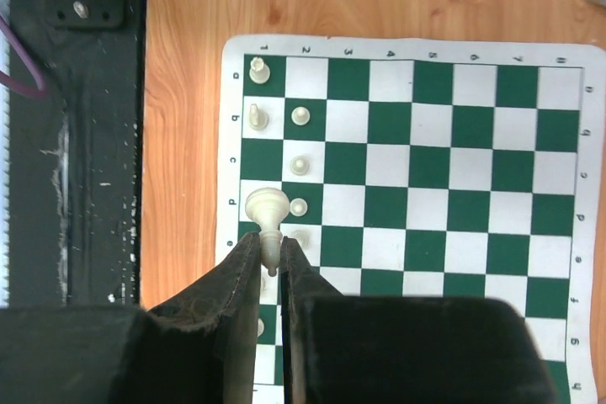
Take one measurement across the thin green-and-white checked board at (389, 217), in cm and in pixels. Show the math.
Actual size ≈ 33.5 cm
Edge pixels: (217, 212), (595, 224)
Size in pixels = sqrt((595 - 217)^2 + (224 - 212)^2) = 378 px
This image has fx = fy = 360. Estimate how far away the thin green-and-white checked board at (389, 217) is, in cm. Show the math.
Depth = focal length * actual size / size in pixels = 360 * 33.5 / 378 = 31.9 cm
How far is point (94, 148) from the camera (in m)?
0.327
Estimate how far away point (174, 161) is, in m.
0.326
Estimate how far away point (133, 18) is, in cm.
32.2
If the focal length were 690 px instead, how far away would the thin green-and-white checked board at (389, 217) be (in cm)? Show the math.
Depth = focal length * actual size / size in pixels = 690 * 33.5 / 378 = 61.2 cm
